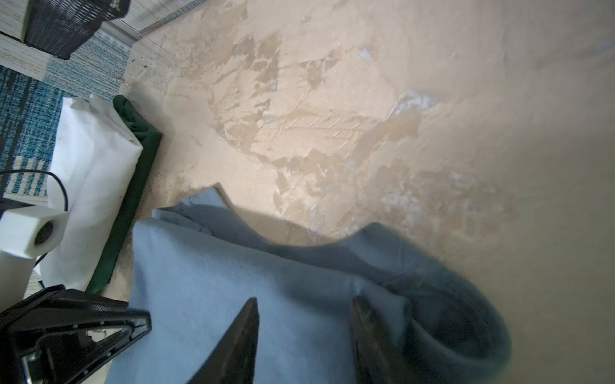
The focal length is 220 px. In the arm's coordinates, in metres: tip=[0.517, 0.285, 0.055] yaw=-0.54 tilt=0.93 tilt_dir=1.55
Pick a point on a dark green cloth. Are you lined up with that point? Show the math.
Dark green cloth: pixel (142, 128)
Going straight down, the gripper lands at: (319, 306)
Gap right in the image ≈ -0.266 m
Gap up in the image ≈ 0.181 m
Image right, in the arm's axes = (cos(yaw), sin(yaw)) = (cos(-0.54), sin(-0.54)) = (0.858, -0.514)
Image up, in the arm's axes = (-sin(yaw), cos(yaw)) = (0.514, 0.858)
Move = gap right * image right + gap up * image up = -0.266 * (0.858, -0.514) + 0.181 * (0.514, 0.858) = (-0.135, 0.292) m
New position = tip + move = (0.517, 0.285) + (-0.135, 0.292) = (0.382, 0.577) m
Length of the move = sqrt((-0.135)^2 + 0.292^2) = 0.322 m
Lined up (within 0.02 m)? 0.322 >= 0.02, so no
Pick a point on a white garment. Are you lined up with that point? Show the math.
White garment: pixel (97, 151)
Going straight down, the gripper lands at: (319, 306)
Gap right in the image ≈ -0.265 m
Gap up in the image ≈ 0.134 m
Image right, in the arm's axes = (cos(yaw), sin(yaw)) = (cos(-0.54), sin(-0.54)) = (0.858, -0.514)
Image up, in the arm's axes = (-sin(yaw), cos(yaw)) = (0.514, 0.858)
Move = gap right * image right + gap up * image up = -0.265 * (0.858, -0.514) + 0.134 * (0.514, 0.858) = (-0.158, 0.251) m
New position = tip + move = (0.517, 0.285) + (-0.158, 0.251) = (0.359, 0.536) m
Length of the move = sqrt((-0.158)^2 + 0.251^2) = 0.297 m
Lined up (within 0.02 m)? 0.297 >= 0.02, so no
